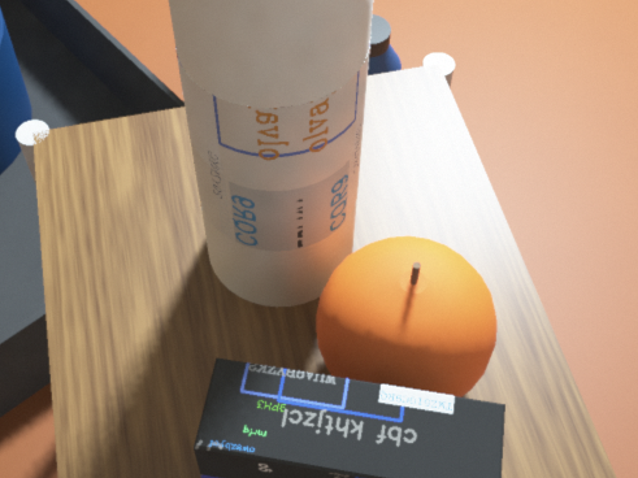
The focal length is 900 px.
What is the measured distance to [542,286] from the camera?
65.3 centimetres

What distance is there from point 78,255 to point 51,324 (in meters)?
0.033

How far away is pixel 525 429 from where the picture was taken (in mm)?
329

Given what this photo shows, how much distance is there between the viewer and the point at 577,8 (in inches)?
32.19

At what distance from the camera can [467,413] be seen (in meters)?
0.253

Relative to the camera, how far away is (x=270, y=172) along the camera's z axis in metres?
0.286

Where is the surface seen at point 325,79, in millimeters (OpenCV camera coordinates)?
(2, -45, 259)

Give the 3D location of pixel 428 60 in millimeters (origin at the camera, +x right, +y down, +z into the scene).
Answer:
(52, -85, 434)

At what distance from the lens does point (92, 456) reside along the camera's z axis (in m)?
0.320

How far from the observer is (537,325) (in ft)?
1.160

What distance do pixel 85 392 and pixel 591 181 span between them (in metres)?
0.489

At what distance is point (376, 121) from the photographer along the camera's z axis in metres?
0.412

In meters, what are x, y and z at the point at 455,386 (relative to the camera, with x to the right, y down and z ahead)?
(0.045, 0.049, 0.298)

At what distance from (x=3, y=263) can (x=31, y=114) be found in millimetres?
144

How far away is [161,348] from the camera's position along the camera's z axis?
34.5 centimetres
